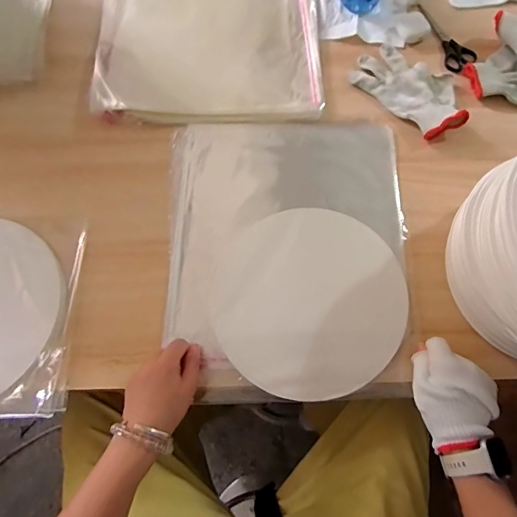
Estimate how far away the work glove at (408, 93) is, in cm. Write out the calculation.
Edge pixels: (362, 55), (459, 128)
True span ~ 18.3 cm
Span in the image = sqrt((459 - 362)**2 + (128 - 55)**2) = 121 px
Focal length ~ 410 px
Depth = focal length * true span / span in the image = 410 * 18.3 / 121 = 62.0 cm
